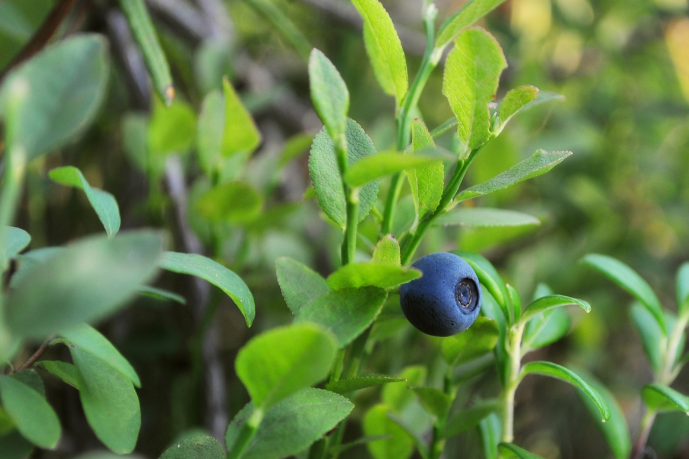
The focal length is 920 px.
Operator: How far is it from the blueberry located at (442, 295) over to the green leaf located at (81, 284)?
[A] 4 centimetres [B] 7 centimetres
Robot: A
Operator: closer one? the green leaf located at (81, 284) / the blueberry
[A] the green leaf [B] the blueberry
Robot: A
Operator: How far off is the spot at (62, 78) from the spot at (33, 310)? Round it.
Robot: 2 centimetres
Operator: Find the distance between the spot at (62, 78) and the camera.
[A] 4 centimetres [B] 2 centimetres [C] 7 centimetres
Robot: C
Operator: how far away is the spot at (40, 323) from the camera in this shot
[A] 7 centimetres [B] 14 centimetres
Robot: A
Operator: is the spot at (33, 310) further away than 10 centimetres from cam
[A] Yes [B] No
Robot: B
